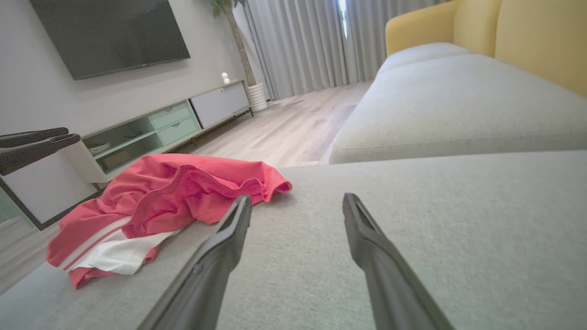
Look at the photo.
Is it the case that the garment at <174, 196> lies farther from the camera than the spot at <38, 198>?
Nope.

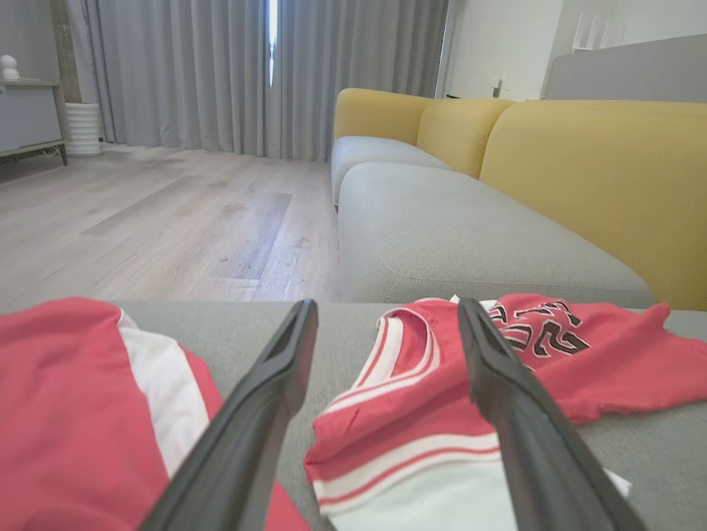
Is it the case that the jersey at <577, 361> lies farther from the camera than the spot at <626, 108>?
Nope.

